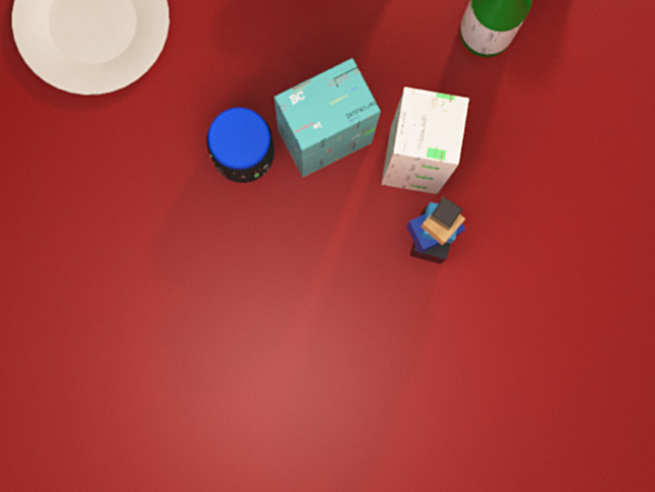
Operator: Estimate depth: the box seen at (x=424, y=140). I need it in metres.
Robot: 1.2
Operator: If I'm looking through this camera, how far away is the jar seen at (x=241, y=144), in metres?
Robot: 1.3
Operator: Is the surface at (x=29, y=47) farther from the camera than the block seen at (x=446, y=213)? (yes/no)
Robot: yes
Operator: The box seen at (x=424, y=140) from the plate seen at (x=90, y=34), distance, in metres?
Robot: 0.5
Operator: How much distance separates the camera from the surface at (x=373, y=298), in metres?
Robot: 1.4
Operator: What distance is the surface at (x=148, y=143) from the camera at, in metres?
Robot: 1.4
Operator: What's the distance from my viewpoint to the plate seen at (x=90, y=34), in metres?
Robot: 1.4
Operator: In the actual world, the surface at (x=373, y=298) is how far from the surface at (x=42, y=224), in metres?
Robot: 0.4
